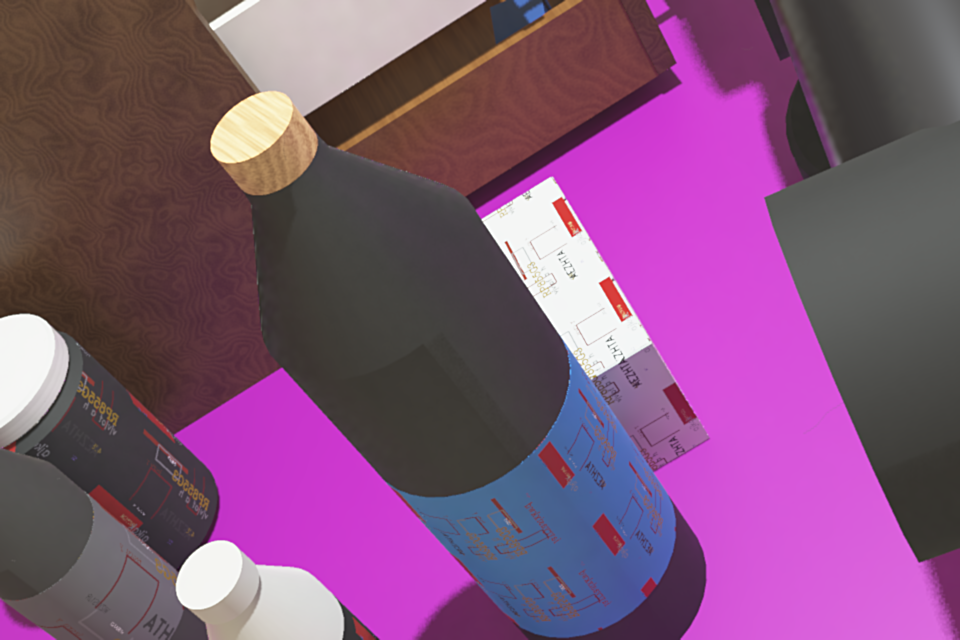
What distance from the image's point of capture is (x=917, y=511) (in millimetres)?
396

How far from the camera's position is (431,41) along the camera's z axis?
3.292ft

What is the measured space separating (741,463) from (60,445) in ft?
1.05

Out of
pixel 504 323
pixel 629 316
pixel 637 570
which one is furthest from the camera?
pixel 629 316

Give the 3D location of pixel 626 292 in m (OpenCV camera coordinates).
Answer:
(0.076, -0.014, 0.829)

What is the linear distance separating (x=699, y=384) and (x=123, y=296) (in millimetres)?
304

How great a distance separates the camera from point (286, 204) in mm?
514

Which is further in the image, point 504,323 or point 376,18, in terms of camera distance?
point 376,18

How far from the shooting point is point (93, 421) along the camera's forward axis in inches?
30.66

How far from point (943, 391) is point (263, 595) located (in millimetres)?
335

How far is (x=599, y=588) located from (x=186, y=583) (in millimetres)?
164

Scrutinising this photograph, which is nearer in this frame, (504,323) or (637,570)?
(504,323)

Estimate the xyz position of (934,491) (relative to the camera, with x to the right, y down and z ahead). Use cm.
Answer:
(11.1, 4.2, 39.2)

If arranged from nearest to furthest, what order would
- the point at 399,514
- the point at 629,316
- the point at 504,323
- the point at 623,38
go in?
the point at 504,323 < the point at 629,316 < the point at 399,514 < the point at 623,38

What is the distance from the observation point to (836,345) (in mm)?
387

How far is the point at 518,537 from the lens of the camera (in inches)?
24.09

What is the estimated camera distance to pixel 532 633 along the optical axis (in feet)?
2.24

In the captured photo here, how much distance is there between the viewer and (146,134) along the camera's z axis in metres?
0.79

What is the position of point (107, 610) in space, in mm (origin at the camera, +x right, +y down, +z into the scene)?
(-171, 133, 737)

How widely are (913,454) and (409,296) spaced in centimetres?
19.5

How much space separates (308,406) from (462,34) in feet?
0.87

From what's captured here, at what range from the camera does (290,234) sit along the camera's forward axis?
20.47 inches

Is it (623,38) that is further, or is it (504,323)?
(623,38)
